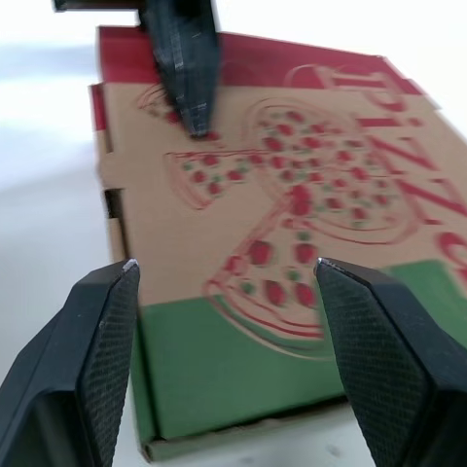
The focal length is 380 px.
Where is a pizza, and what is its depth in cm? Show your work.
Location: (263, 289)
Edge pixels: (241, 244), (319, 316)
Span in the image = sqrt((319 - 241)^2 + (316 - 244)^2) = 106 px
Physical span ≈ 4.1 cm
Depth = focal length * physical span / span in the image = 380 * 4.1 / 106 = 14.7 cm
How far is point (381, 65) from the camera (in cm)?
25.9
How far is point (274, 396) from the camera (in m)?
0.125
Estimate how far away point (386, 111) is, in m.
0.229
